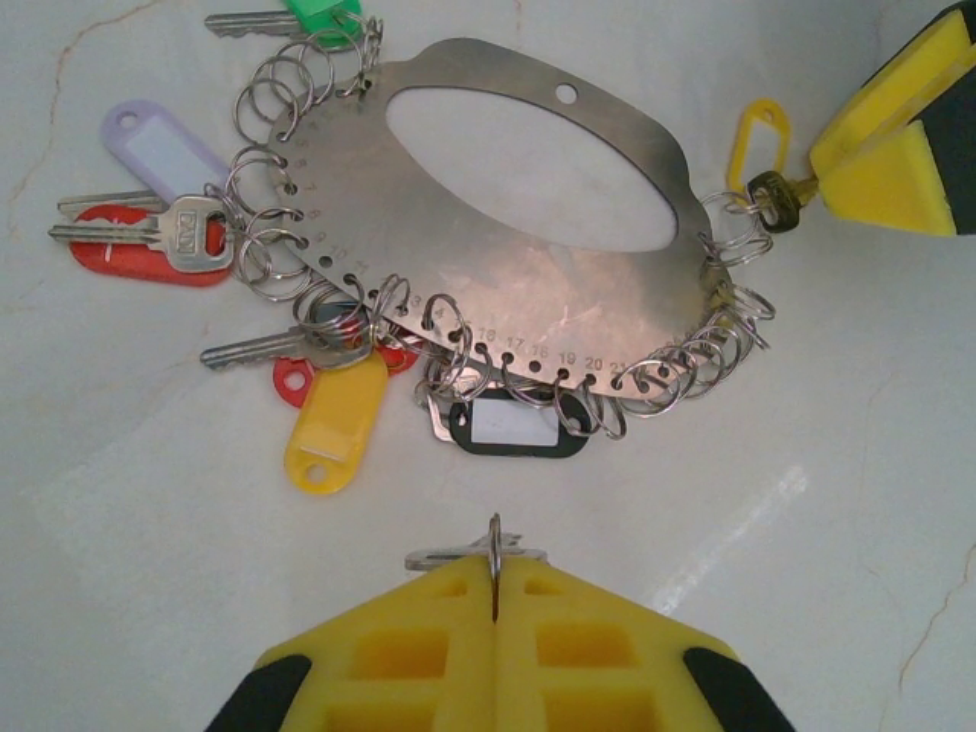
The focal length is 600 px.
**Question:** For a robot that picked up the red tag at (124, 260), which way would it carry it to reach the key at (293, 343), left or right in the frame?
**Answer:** Right

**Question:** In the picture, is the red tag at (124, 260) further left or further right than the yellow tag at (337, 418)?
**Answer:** Left

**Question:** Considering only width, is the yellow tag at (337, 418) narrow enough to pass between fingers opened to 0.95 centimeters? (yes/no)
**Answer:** No

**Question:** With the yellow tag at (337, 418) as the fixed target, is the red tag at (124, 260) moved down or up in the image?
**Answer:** Down

